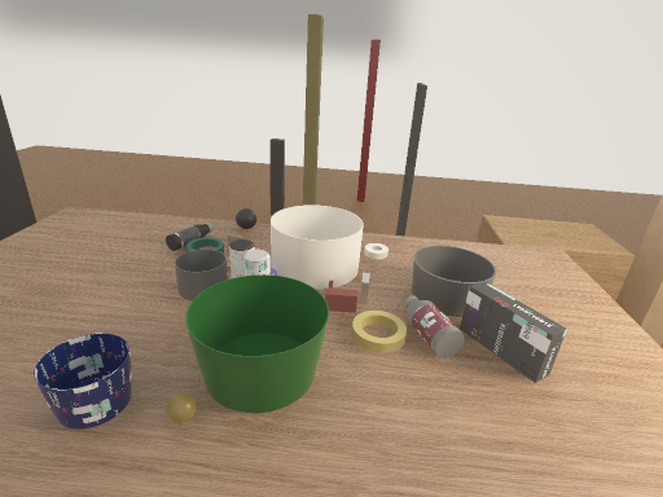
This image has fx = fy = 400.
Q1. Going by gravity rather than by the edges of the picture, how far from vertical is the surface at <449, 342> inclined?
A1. 0°.

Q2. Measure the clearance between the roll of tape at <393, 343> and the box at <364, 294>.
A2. 0.06m.

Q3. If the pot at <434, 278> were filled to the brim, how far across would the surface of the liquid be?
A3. 0.18m.

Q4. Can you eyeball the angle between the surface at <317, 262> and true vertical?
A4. 1°.

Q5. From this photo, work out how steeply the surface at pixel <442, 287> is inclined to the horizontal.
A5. 85°.

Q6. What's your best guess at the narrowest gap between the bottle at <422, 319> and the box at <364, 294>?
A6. 0.09m.

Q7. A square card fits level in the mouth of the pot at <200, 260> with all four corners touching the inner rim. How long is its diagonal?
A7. 0.11m.

